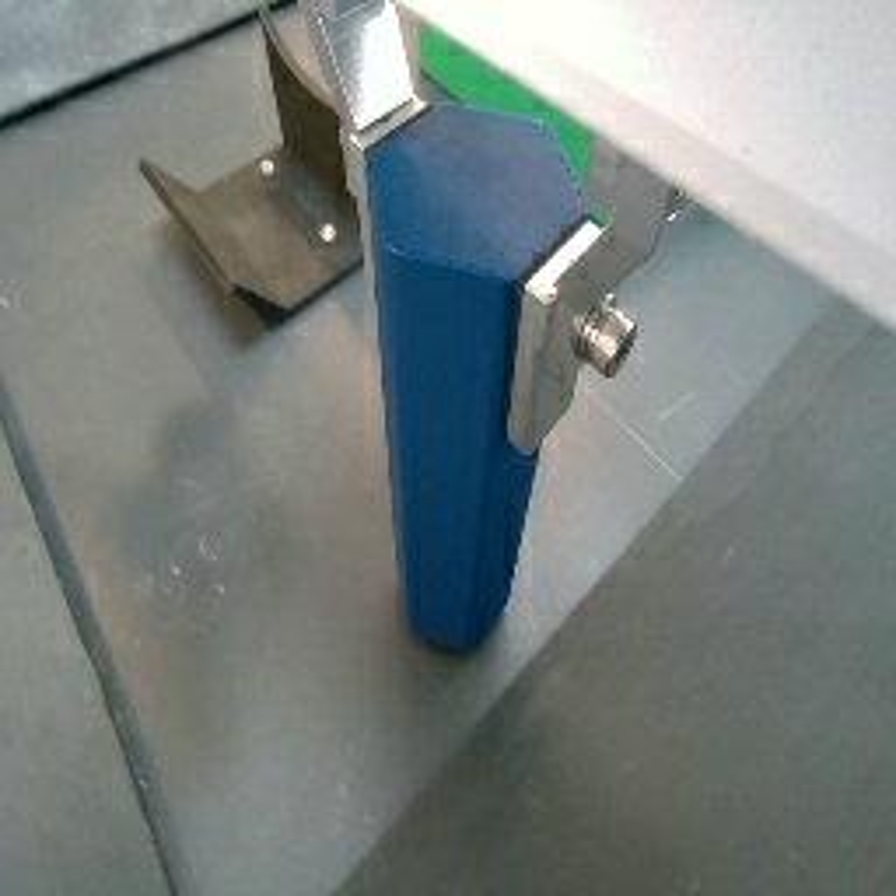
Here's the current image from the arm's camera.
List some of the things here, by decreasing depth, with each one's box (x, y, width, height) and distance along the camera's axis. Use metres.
- green plastic object: [420, 28, 172, 147], 0.424 m
- black metal bracket: [140, 10, 220, 305], 0.356 m

